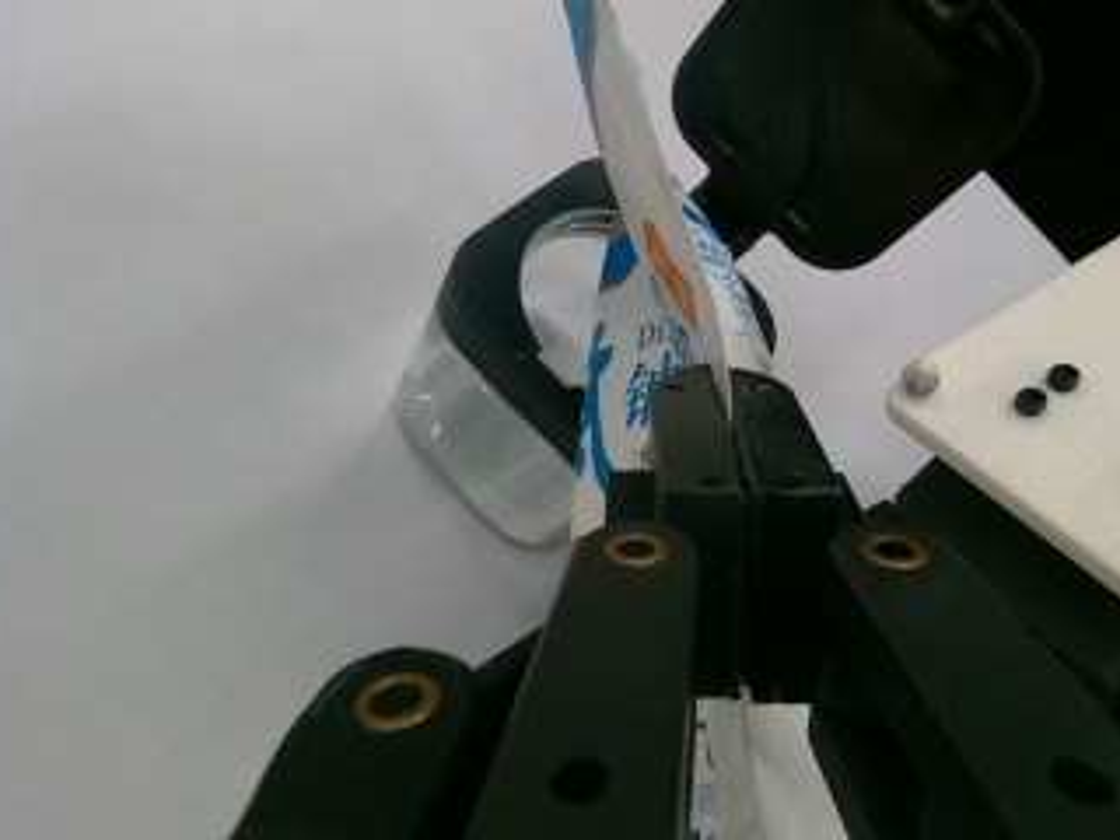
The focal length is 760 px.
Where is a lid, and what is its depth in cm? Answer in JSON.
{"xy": [848, 99], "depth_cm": 18.7}
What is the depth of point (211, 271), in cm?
22.8
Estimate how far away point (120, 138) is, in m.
0.232
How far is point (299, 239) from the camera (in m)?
0.245
